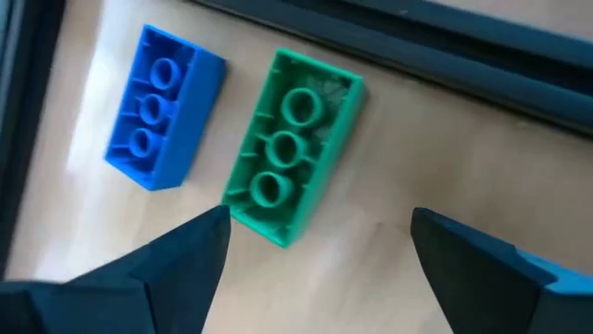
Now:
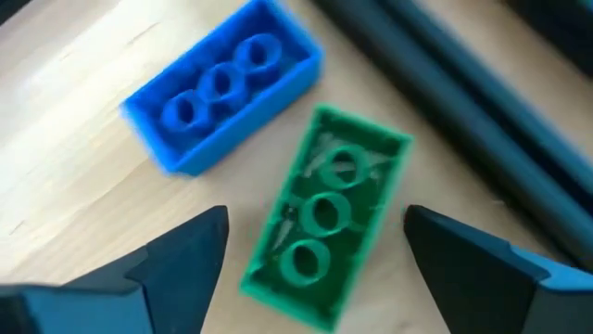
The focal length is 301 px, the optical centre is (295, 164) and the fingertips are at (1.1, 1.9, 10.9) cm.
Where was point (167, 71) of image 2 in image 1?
[118, 118]
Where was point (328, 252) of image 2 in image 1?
[289, 181]
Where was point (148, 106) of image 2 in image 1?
[124, 149]
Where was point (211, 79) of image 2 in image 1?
[146, 108]
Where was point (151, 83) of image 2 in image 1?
[113, 133]
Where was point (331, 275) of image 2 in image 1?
[290, 199]
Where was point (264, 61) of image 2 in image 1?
[170, 78]
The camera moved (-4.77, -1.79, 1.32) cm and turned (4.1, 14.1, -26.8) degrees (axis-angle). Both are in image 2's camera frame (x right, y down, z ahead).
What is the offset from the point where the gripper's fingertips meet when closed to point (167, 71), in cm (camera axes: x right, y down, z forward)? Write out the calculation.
Same point in image 1: (118, 118)
Lens distortion: small
Corrected for the turn = (118, 118) rotated by (-4.1, -14.1, 26.8) degrees = (52, 27)
Disparity in x = 52 - 167 = -115 px
Pixels from centre = 52 - 295 = -243 px
Depth = (focal length * move right - pixels from centre * move ahead) / disparity = (301 * (-4.77) - (-243) * 1.32) / (-115) = (-1435.77 - (-320.76)) / (-115) = -1115.01 / (-115) = 9.7 cm
Right of the camera = (x - centre x) * depth / focal length = (167 - 295) * 9.7 / 301 = -4.1 cm
Down from the camera = (y - centre y) * depth / focal length = (71 - 164) * 9.7 / 301 = -3.0 cm
Offset = (right, down, depth) - fingertips = (-4.1, -3.0, 9.7) - (1.1, 1.9, 10.9) = (-5.2, -4.9, -1.2) cm
Between the fingers? no
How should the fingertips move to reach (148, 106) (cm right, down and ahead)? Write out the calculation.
Same point in image 1: (124, 149)
Lens distortion: small
Corrected for the turn = (124, 149) rotated by (-4.1, -14.1, 26.8) degrees = (40, 61)
Disparity in x = 40 - 148 = -108 px
Pixels from centre = 40 - 295 = -255 px
Depth = (focal length * move right - pixels from centre * move ahead) / disparity = (301 * (-4.77) - (-255) * 1.32) / (-108) = (-1435.77 - (-336.6)) / (-108) = -1099.17 / (-108) = 10.2 cm
Right of the camera = (x - centre x) * depth / focal length = (148 - 295) * 10.2 / 301 = -5.0 cm
Down from the camera = (y - centre y) * depth / focal length = (106 - 164) * 10.2 / 301 = -2.0 cm
Offset = (right, down, depth) - fingertips = (-5.0, -2.0, 10.2) - (1.1, 1.9, 10.9) = (-6.1, -3.9, -0.7) cm
Between the fingers? no
